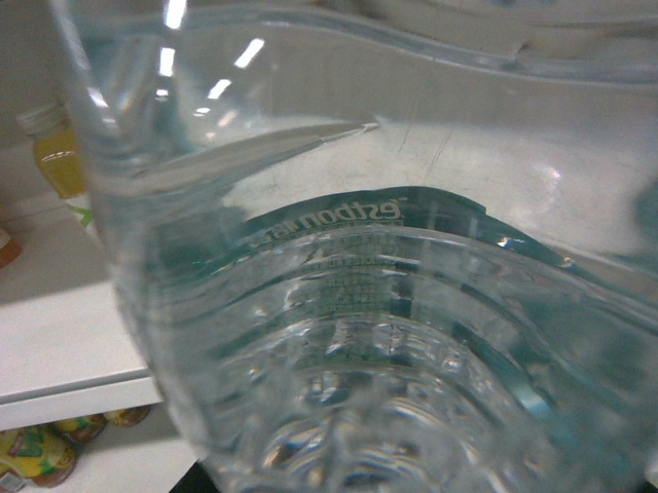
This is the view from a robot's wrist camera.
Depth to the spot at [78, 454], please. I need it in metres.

About 0.660 metres

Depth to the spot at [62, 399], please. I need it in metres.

About 0.363 metres

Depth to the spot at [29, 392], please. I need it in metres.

About 0.370 metres

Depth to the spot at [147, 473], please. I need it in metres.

About 0.607 metres

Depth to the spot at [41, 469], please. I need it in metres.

About 0.598 metres

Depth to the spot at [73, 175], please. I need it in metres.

About 0.410 metres

